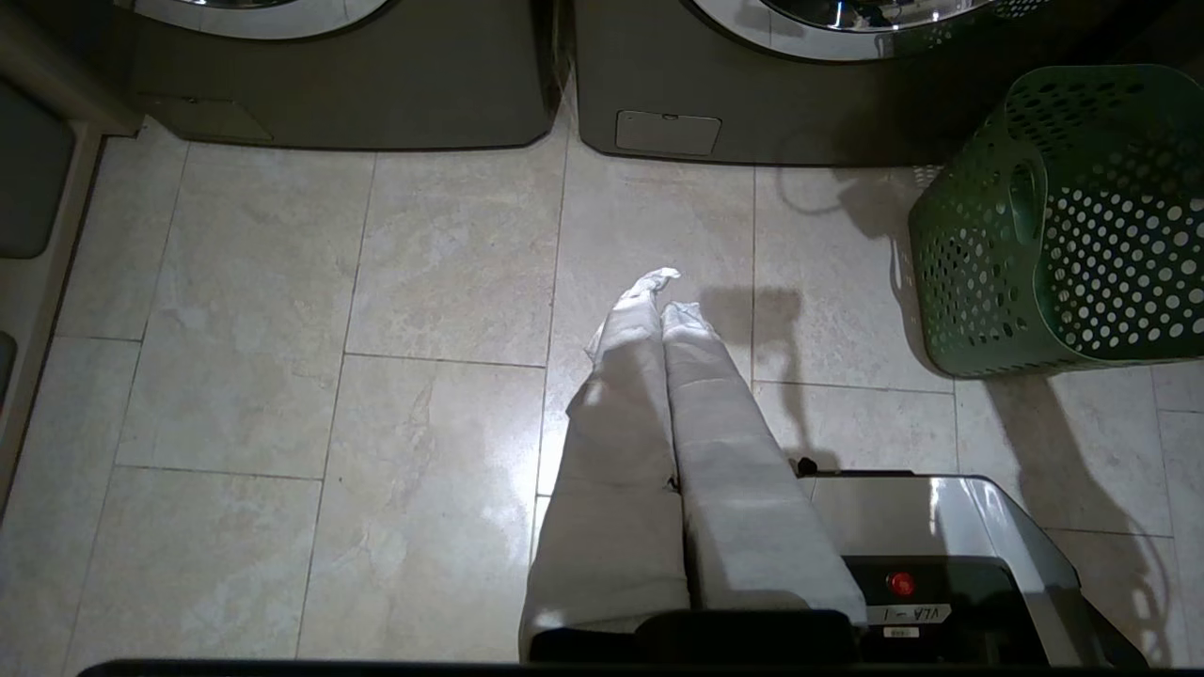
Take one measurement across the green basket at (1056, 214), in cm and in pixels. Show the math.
Real size ~ 39.5 cm
Edges: (1056, 67), (1056, 367)
Size in pixels = 367 - 67 = 300 px
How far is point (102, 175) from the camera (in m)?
1.106
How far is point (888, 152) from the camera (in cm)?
104.6
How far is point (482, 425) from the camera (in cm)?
100.6
